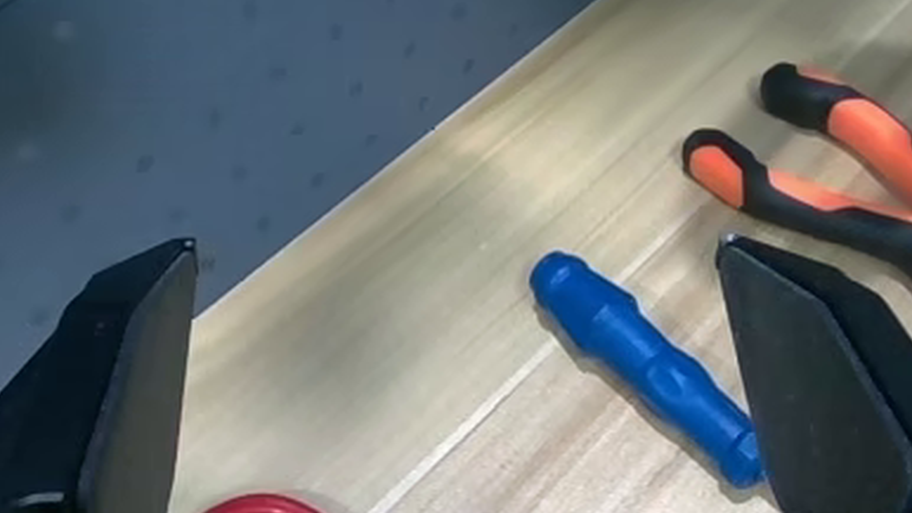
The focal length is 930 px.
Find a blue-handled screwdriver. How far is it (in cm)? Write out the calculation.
Location: (601, 315)
Edge pixels: (634, 386), (674, 346)
Size in the image = sqrt((674 - 634)^2 + (386 - 346)^2) = 57 px
True size: about 1.6 cm
Depth = focal length * true size / size in the image = 930 * 1.6 / 57 = 26.1 cm
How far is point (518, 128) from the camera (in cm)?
36.2
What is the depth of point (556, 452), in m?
0.27
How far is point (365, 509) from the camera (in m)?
0.27
